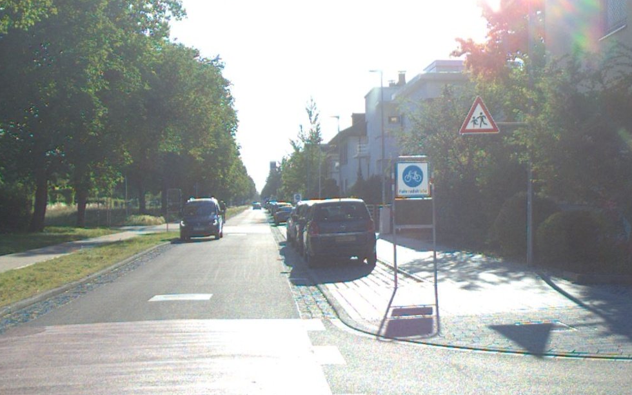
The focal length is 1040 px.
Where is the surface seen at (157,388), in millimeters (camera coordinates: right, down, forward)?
(-1296, 1499, 8741)

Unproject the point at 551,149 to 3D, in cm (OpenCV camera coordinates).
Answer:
(431, -83, 1885)

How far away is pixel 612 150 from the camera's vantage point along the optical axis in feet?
64.7

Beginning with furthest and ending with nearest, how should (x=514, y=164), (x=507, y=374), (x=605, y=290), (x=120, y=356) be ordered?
(x=514, y=164) → (x=605, y=290) → (x=120, y=356) → (x=507, y=374)

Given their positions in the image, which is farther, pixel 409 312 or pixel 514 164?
pixel 514 164

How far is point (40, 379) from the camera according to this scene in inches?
377

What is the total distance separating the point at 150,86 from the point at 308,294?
1455 inches

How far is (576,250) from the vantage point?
2108cm

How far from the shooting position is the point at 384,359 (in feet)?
34.0

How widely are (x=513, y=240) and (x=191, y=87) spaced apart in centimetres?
3272

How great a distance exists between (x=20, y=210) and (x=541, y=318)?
3722 centimetres

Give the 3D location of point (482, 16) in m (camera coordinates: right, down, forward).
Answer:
(7.78, -8.09, 48.27)

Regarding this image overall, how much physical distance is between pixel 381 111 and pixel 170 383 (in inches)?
2752

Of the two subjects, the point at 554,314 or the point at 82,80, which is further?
the point at 82,80

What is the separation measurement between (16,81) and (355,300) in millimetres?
23079

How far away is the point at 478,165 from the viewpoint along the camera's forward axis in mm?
34243

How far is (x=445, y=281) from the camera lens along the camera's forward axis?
62.8 feet

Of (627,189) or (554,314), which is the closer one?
(554,314)

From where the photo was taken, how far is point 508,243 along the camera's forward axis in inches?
972

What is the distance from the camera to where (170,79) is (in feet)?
182

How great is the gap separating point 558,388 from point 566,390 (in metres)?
0.12

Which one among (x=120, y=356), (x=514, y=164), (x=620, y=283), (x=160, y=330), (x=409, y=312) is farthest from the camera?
(x=514, y=164)

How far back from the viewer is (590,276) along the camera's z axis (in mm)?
18185
